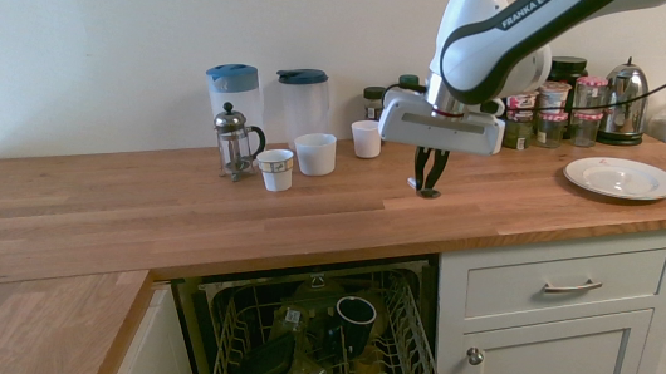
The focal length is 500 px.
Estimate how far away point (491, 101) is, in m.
0.795
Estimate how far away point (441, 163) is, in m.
0.870
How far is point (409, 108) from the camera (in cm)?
80.4
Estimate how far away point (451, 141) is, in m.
0.841
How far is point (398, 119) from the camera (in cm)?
81.3
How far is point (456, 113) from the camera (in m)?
0.806
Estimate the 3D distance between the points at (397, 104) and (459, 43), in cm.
18.8
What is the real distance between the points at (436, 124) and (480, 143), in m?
0.085
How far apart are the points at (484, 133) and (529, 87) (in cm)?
14.1
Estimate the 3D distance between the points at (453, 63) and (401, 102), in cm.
17.0
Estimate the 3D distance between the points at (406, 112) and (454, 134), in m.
0.090
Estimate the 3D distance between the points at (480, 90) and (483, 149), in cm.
22.6
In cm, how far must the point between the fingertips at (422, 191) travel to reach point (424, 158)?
7.2
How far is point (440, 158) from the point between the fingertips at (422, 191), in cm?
7.6
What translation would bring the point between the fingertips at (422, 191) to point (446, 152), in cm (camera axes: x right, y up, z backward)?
3.8, 6.6, 4.9
